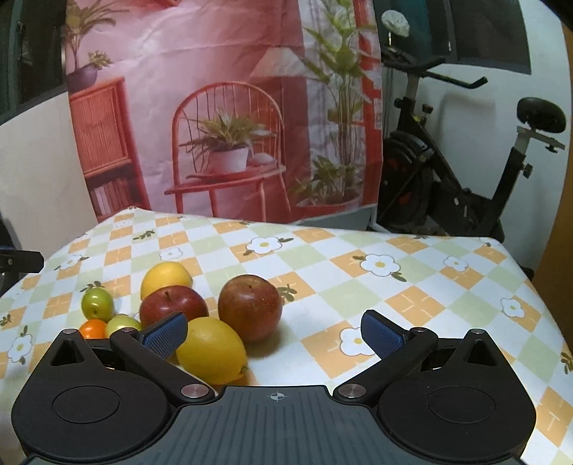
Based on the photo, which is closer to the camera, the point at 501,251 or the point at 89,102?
the point at 501,251

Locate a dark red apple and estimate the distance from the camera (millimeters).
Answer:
[249,306], 224 millimeters

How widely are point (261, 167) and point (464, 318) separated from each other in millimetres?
862

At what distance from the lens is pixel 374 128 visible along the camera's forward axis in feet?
3.453

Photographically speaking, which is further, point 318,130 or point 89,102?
point 318,130

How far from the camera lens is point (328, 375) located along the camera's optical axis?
0.212 metres

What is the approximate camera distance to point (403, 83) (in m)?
1.003

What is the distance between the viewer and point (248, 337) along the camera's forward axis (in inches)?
8.95

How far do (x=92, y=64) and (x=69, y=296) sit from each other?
0.748 m

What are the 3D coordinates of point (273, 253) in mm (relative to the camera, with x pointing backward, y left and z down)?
(-398, 2, 4)

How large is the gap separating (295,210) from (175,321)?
3.328 feet

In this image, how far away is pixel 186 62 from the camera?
679 millimetres

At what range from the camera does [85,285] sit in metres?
0.353

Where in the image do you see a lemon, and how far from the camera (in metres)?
[211, 351], 0.191 metres

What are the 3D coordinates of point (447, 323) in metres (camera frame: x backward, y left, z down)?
(-0.238, -0.187, 0.079)

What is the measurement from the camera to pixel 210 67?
2.356 ft

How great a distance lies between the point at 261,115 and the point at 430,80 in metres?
0.977

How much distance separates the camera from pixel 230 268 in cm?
37.0

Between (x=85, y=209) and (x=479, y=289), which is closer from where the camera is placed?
(x=479, y=289)
